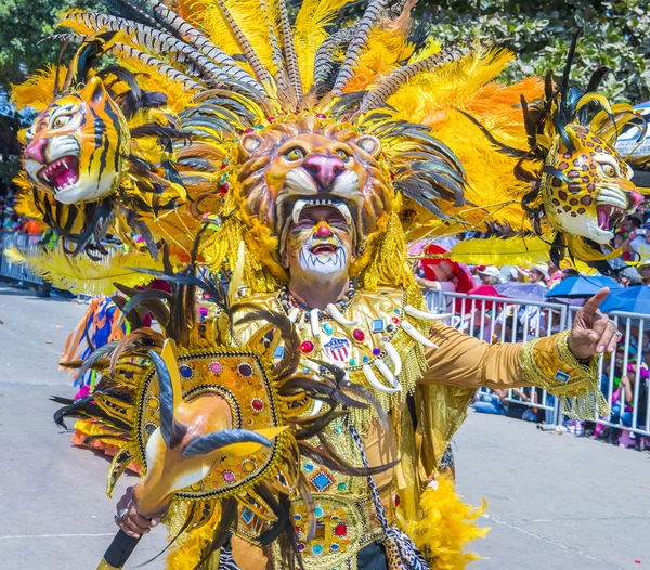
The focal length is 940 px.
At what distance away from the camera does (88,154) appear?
7.77 ft

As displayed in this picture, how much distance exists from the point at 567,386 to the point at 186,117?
1.44 metres

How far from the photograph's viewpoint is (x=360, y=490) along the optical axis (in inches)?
109

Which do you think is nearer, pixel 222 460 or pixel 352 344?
pixel 222 460

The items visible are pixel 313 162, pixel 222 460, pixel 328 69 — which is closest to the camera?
pixel 222 460

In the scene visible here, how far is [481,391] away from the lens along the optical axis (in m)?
9.21

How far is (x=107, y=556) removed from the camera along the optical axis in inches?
88.2

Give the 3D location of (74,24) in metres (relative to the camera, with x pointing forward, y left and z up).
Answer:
(3.16, 0.84, 0.87)

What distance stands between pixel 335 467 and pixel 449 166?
3.82 ft

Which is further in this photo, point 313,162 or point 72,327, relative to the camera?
point 72,327

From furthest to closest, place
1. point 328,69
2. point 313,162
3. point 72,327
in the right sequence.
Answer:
point 72,327, point 328,69, point 313,162

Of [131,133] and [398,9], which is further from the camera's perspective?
[398,9]

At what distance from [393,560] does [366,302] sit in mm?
775

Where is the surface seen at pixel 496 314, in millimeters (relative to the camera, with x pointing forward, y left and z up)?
(8992, -1642, -285)

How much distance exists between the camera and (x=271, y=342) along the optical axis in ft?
7.54

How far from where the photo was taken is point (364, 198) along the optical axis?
281 centimetres

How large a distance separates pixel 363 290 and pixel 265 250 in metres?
0.34

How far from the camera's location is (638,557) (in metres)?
5.13

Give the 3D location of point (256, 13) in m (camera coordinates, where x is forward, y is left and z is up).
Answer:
(3.38, 0.25, 0.98)

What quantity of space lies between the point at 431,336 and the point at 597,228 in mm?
600

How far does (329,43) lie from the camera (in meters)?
3.41

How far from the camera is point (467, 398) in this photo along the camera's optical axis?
3086 mm

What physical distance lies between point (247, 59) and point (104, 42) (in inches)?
32.1
